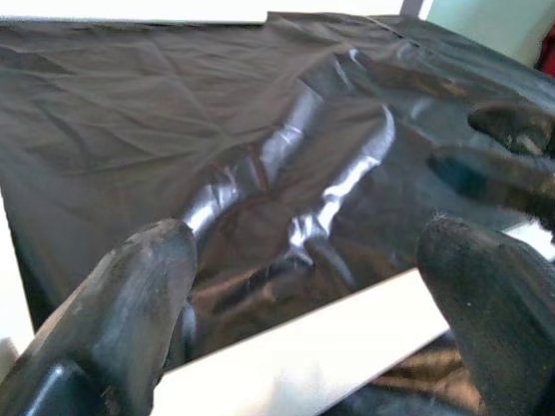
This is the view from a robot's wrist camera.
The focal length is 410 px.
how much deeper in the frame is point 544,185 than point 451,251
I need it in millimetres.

124 mm

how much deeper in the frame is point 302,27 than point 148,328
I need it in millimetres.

435 mm

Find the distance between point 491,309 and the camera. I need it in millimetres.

73 mm

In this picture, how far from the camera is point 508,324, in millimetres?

69 mm

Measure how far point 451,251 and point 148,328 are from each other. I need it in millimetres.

64 mm

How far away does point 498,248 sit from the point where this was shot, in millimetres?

75 mm

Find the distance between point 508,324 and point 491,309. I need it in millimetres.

5 mm

